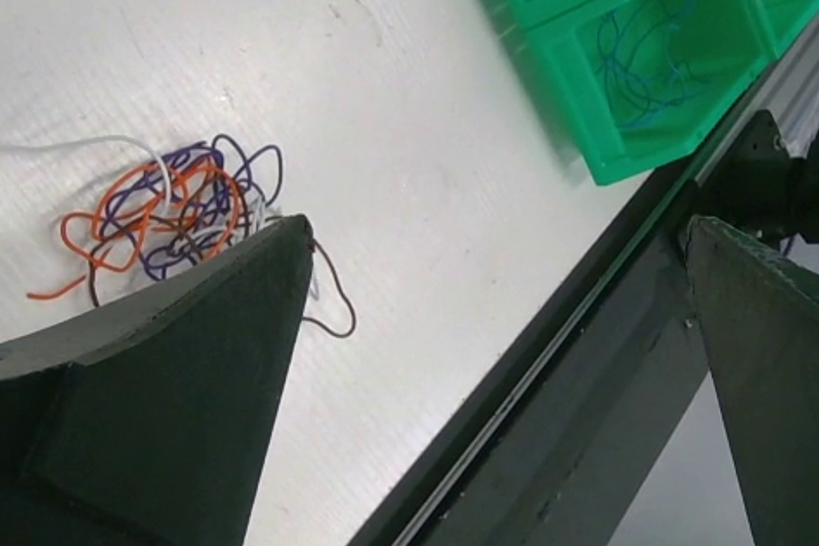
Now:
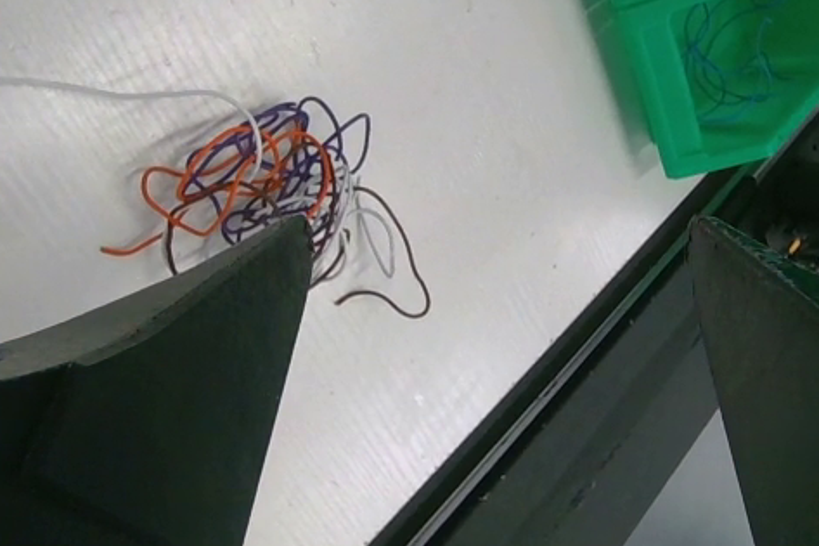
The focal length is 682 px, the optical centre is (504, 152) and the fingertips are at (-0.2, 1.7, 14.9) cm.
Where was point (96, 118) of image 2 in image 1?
[14, 172]
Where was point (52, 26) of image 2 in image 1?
out of view
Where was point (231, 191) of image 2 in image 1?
[143, 228]
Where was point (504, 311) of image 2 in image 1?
[444, 327]
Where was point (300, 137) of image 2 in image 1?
[212, 173]
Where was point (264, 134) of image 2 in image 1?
[173, 172]
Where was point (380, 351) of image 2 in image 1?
[316, 372]
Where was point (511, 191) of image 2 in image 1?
[439, 211]
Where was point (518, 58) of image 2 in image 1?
[434, 85]
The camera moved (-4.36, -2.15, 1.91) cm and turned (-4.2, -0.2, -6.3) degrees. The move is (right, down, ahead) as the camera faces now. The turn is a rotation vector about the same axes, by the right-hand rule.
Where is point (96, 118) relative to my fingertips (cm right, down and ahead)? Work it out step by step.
Same point in image 1: (14, 172)
Lens distortion: small
Corrected for the turn = (14, 172) rotated by (4.2, 0.2, 6.3) degrees = (19, 68)
Disparity in x = 19 - 96 = -77 px
Pixels from centre = 19 - 504 = -485 px
Depth = (focal length * move right - pixels from centre * move ahead) / disparity = (682 * (-4.36) - (-485) * 1.91) / (-77) = (-2973.52 - (-926.35)) / (-77) = -2047.17 / (-77) = 26.6 cm
Right of the camera: about -16.2 cm
Down from the camera: about -1.3 cm
From the fingertips = (right, down, depth) - fingertips = (-16.2, -1.3, 26.6) - (-0.2, 1.7, 14.9) = (-16.0, -3.0, 11.7) cm
Would the fingertips close on that exact spot? no
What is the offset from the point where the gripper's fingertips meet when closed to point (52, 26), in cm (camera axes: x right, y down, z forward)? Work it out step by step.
Same point in image 1: out of view, so can't triangulate
Depth by eye: about 25.0 cm
Right of the camera: about -16.8 cm
Down from the camera: about -4.7 cm
From the fingertips = (right, down, depth) - fingertips = (-16.8, -4.7, 25.0) - (-0.2, 1.7, 14.9) = (-16.6, -6.4, 10.1) cm
Would the fingertips close on that exact spot? no
